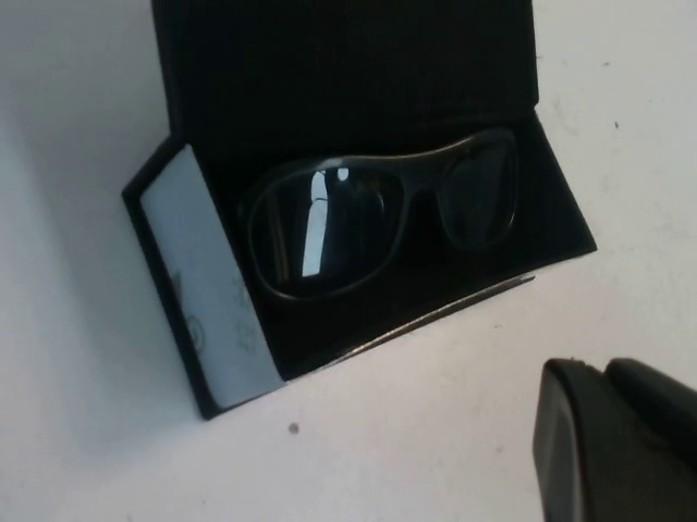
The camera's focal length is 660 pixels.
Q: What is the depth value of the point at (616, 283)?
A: About 314 millimeters.
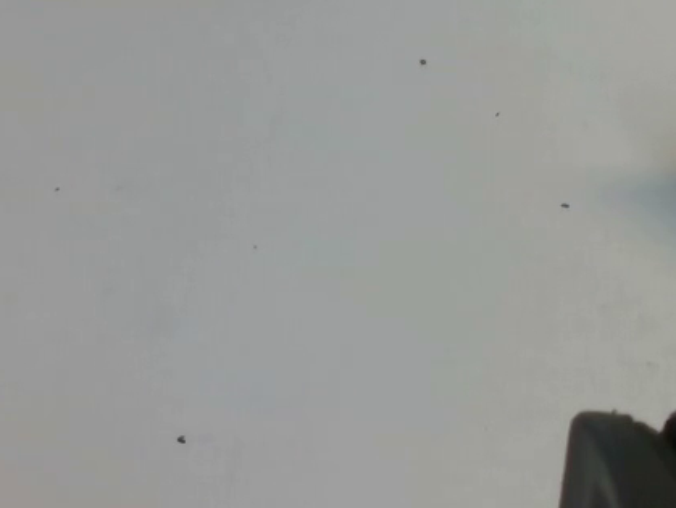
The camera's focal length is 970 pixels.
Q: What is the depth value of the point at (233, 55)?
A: About 430 millimeters.
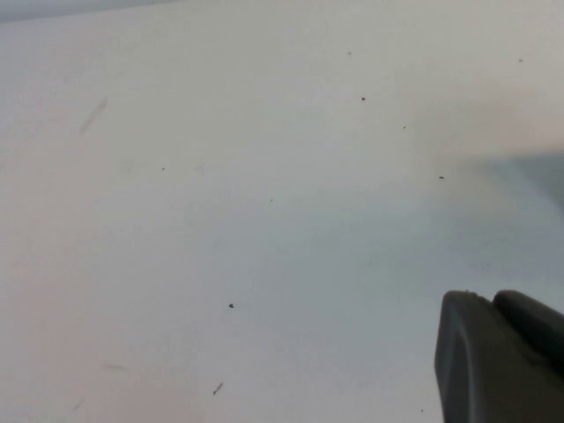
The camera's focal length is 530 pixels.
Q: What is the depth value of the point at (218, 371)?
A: About 258 millimeters.
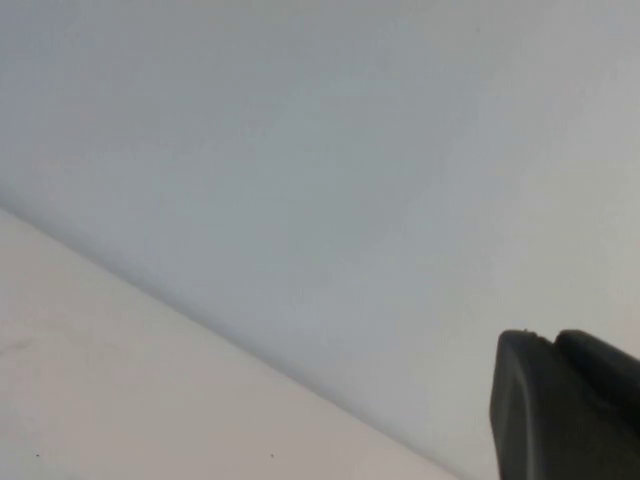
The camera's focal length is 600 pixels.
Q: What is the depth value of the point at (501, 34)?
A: About 575 millimeters.
